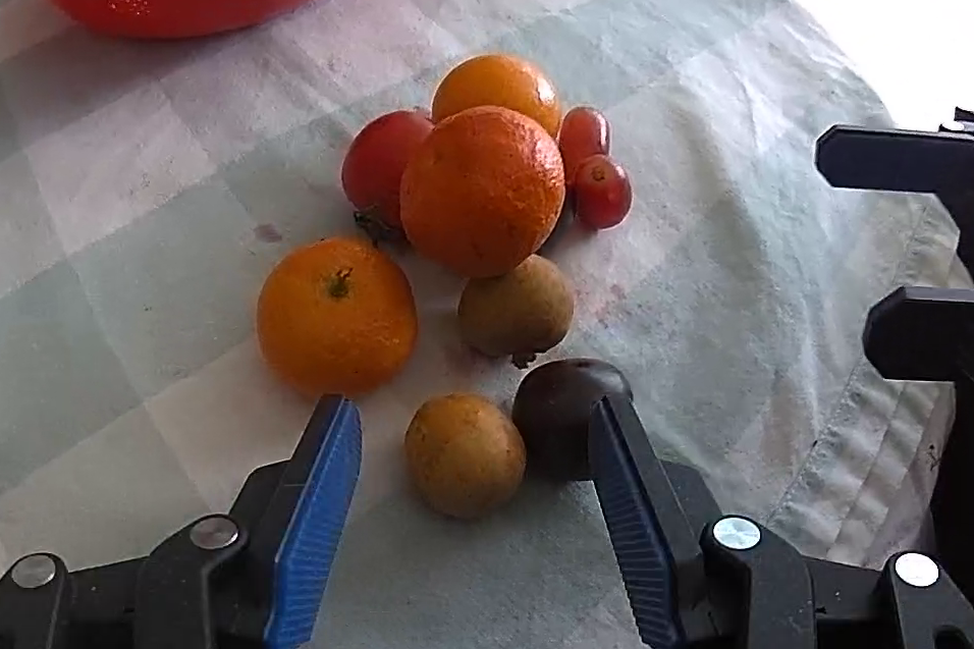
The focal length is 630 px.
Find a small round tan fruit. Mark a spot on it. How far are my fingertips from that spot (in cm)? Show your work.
Where the fingertips would meet: at (470, 415), depth ~ 13.1 cm
Small round tan fruit: at (465, 456), depth ~ 12.6 cm
Ahead = object depth - fingertip depth = 12.6 - 13.1 = -0.5 cm
Right of the fingertips ~ -0.1 cm
Down from the fingertips ~ 0.8 cm
Distance = sqrt(ahead**2 + right**2 + down**2) = sqrt((-0.5)**2 + (-0.1)**2 + 0.8**2) = 0.9 cm
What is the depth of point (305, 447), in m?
0.10
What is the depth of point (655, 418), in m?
0.16
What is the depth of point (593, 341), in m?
0.17
